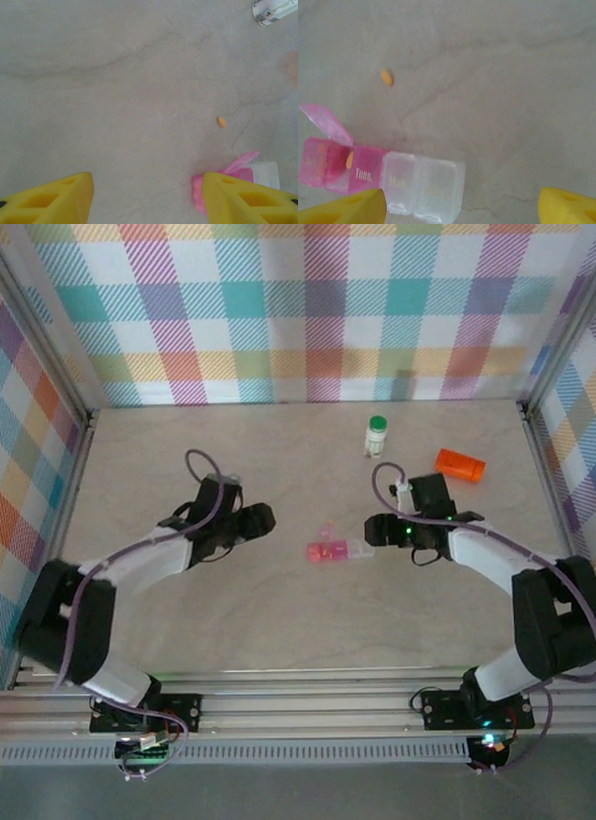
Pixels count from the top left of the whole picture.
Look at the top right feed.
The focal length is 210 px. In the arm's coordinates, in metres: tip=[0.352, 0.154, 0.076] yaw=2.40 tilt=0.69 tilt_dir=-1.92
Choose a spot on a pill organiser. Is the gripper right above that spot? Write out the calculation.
Pill organiser: pixel (394, 181)
Going straight down, the gripper lands at: (487, 182)
Offset right in the picture ≈ -0.063 m
Offset up in the picture ≈ 0.002 m
Picture right, in the arm's axes = (cos(yaw), sin(yaw)) = (cos(2.40), sin(2.40)) = (-0.737, 0.675)
Picture up, in the arm's axes = (-sin(yaw), cos(yaw)) = (-0.675, -0.737)
Move = offset right × picture right + offset up × picture up = -0.063 × (-0.737, 0.675) + 0.002 × (-0.675, -0.737) = (0.045, -0.044) m
Goal = tip + move = (0.352, 0.154) + (0.045, -0.044) = (0.397, 0.110) m
Distance to move = √(0.045² + (-0.044)²) = 0.063 m
Lined up (within 0.02 m)? 0.063 ≥ 0.02, so no
